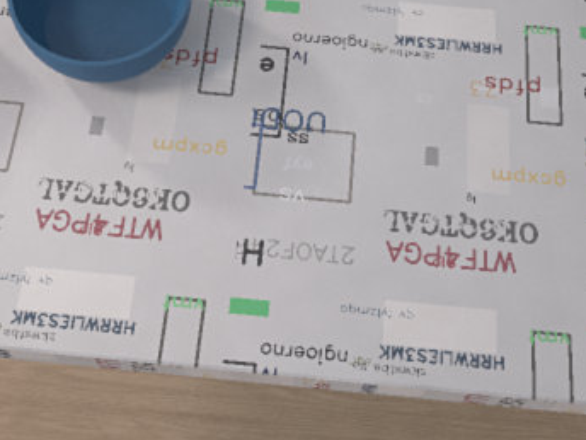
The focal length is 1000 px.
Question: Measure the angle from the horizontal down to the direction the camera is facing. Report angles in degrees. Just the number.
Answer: 67

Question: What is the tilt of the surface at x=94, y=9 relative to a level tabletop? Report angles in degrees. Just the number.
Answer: 0

